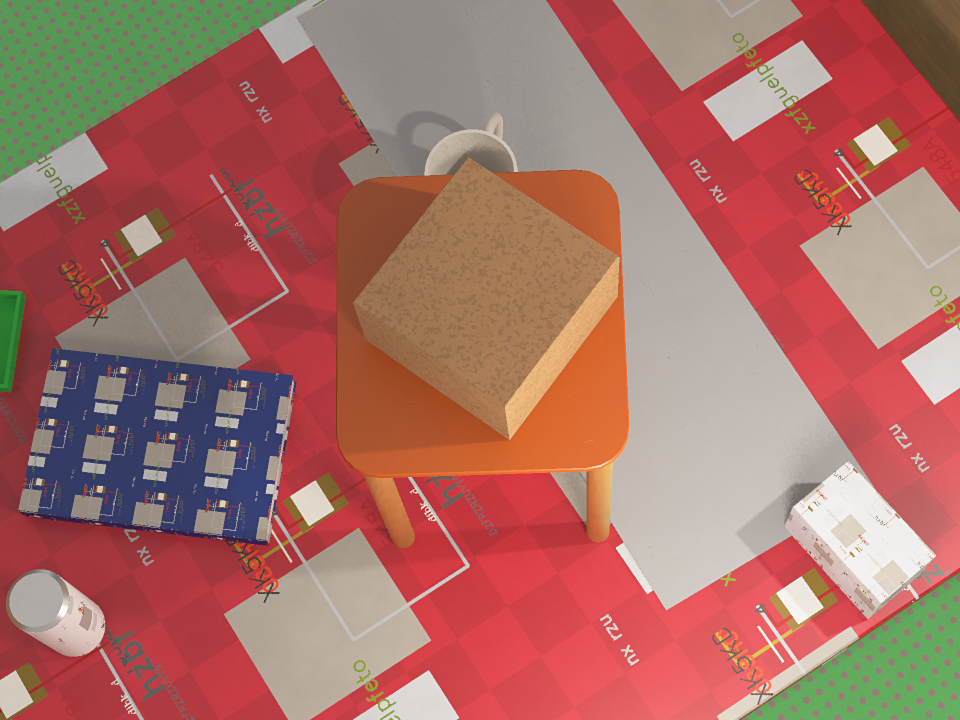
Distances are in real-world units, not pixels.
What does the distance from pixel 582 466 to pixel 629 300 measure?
0.40 meters

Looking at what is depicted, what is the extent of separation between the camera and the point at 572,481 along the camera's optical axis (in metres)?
1.73

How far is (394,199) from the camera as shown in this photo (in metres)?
1.48

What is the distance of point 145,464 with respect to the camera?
1734mm

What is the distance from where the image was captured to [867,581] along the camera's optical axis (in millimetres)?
1609

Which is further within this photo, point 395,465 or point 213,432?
point 213,432

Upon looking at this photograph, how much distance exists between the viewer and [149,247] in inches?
71.72

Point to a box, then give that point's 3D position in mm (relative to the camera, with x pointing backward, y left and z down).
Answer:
[488,297], at (-1361, -6, -44)

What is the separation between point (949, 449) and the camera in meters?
1.72

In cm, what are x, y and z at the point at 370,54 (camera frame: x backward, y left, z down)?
(-187.0, 10.7, -29.8)

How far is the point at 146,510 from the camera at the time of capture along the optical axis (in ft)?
5.64

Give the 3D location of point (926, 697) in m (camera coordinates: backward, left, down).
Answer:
(-2.543, -0.592, 0.447)

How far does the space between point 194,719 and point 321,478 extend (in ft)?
0.79

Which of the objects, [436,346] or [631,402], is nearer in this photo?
[436,346]

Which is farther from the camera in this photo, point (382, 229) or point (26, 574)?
point (26, 574)

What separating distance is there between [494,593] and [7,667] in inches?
17.24

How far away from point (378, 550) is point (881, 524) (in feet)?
1.45

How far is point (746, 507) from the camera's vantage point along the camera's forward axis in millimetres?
1713
